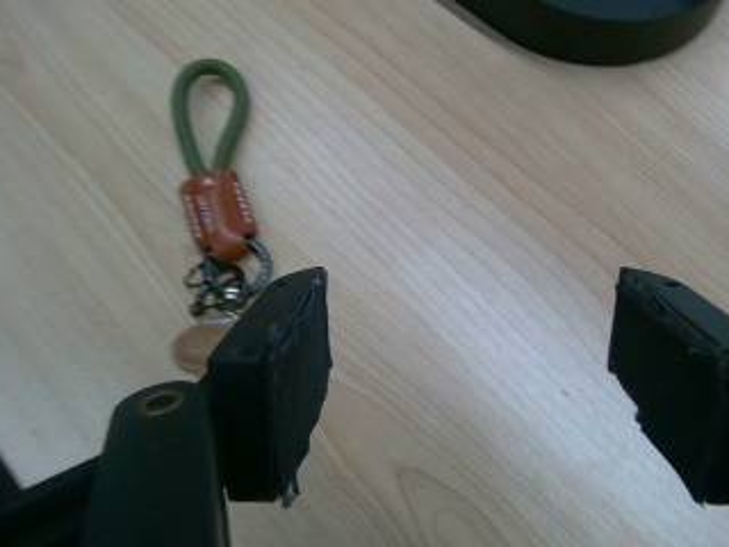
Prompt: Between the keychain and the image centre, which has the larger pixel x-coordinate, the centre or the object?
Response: the centre

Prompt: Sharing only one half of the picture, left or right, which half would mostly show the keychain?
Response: left

